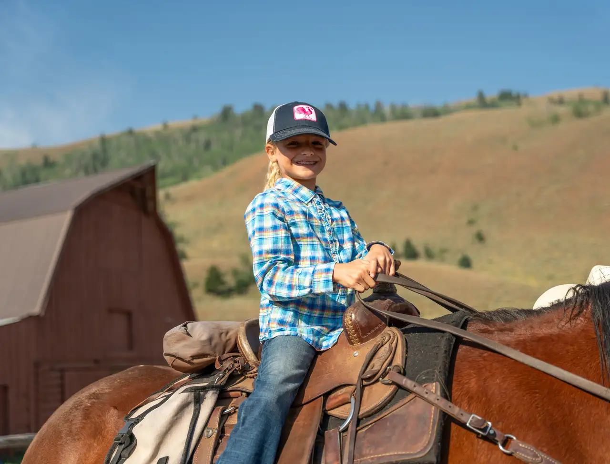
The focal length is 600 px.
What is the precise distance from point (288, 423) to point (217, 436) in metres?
0.44

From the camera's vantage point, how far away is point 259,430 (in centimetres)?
267

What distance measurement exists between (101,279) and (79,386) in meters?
3.31

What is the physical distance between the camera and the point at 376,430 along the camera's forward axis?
2584 mm

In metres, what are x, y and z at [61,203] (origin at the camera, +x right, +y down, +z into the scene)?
(-7.45, -0.88, 18.33)

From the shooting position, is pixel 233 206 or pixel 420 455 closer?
pixel 420 455

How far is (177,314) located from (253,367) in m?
19.1

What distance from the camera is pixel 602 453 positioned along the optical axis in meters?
2.37

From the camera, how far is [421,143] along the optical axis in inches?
2832

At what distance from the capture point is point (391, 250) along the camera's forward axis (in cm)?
326

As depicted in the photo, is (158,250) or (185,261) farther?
(185,261)

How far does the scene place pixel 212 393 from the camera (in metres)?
3.23

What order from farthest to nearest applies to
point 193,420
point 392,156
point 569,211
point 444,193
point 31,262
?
point 392,156
point 444,193
point 569,211
point 31,262
point 193,420

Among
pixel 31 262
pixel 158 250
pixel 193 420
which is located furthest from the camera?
pixel 158 250

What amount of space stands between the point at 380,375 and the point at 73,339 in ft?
54.6

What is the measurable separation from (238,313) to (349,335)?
31342 mm

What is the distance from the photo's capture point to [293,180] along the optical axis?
326 centimetres

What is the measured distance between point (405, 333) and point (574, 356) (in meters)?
0.75

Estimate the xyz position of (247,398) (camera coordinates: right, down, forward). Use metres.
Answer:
(-0.28, 0.80, 2.87)

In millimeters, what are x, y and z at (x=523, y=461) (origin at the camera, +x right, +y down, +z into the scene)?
(863, 903, 2357)

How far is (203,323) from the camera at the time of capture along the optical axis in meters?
3.69

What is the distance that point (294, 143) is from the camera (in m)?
3.29

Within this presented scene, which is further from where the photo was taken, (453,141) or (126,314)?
(453,141)
